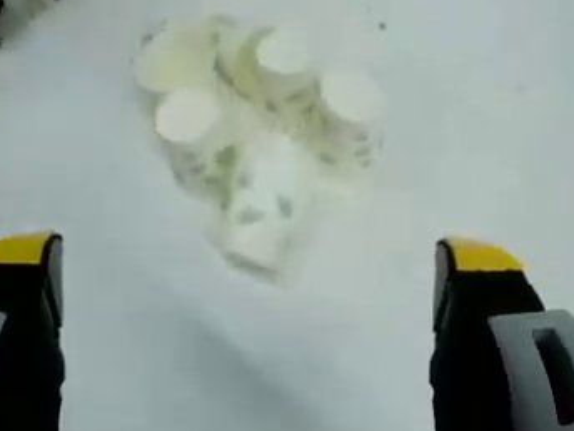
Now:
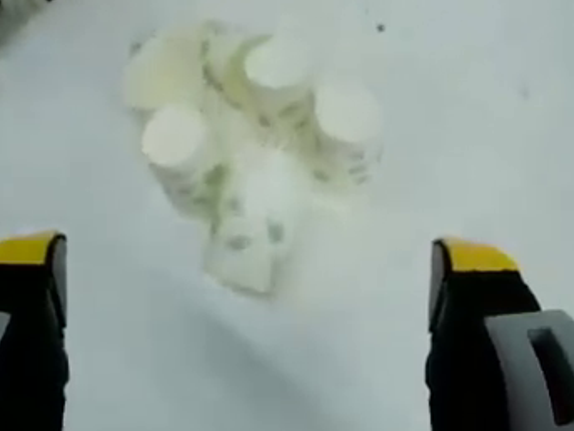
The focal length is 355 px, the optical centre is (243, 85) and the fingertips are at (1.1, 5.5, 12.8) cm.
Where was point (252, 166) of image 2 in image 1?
[261, 149]
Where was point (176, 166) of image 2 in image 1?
[188, 143]
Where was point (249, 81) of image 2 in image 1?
[259, 67]
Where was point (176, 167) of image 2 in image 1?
[188, 145]
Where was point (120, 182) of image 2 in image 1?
[128, 168]
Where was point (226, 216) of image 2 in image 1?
[236, 192]
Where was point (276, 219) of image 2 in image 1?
[285, 196]
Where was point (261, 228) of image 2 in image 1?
[271, 203]
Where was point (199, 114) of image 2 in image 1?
[212, 96]
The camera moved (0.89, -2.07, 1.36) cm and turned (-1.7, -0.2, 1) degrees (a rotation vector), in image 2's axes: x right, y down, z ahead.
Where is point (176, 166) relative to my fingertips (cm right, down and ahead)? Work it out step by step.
Same point in image 1: (188, 143)
Lens distortion: small
Corrected for the turn = (188, 143) rotated by (1.7, 0.2, -1) degrees = (190, 133)
Shift in y = 133 − 166 = -33 px
Pixels from centre = 133 − 85 = 48 px
Depth = (focal length × move down − pixels from centre × move ahead) / shift = (355 × (-2.07) − 48 × 1.36) / (-33) = (-734.85 − 65.28) / (-33) = -800.13 / (-33) = 24.2 cm
Right of the camera ≈ -4.8 cm
Down from the camera ≈ 5.6 cm
From the fingertips = (right, down, depth) − fingertips = (-4.8, 5.6, 24.2) − (1.1, 5.5, 12.8) = (-5.9, 0.1, 11.4) cm
Between the fingers? no
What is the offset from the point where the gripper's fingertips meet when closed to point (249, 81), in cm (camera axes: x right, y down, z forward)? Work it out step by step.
Same point in image 1: (259, 67)
Lens distortion: small
Corrected for the turn = (259, 67) rotated by (1.7, 0.2, -1) degrees = (260, 56)
Shift in y = 56 − 81 = -25 px
Pixels from centre = 56 − 85 = -29 px
Depth = (focal length × move down − pixels from centre × move ahead) / shift = (355 × (-2.07) − (-29) × 1.36) / (-25) = (-734.85 − (-39.44)) / (-25) = -695.41 / (-25) = 27.8 cm
Right of the camera = (x − centre x) × depth / focal length = (249 − 243) × 27.8 / 355 = 0.5 cm
Down from the camera = (y − centre y) × depth / focal length = (81 − 85) × 27.8 / 355 = -0.3 cm
From the fingertips = (right, down, depth) − fingertips = (0.5, -0.3, 27.8) − (1.1, 5.5, 12.8) = (-0.6, -5.8, 15.0) cm
Between the fingers? no
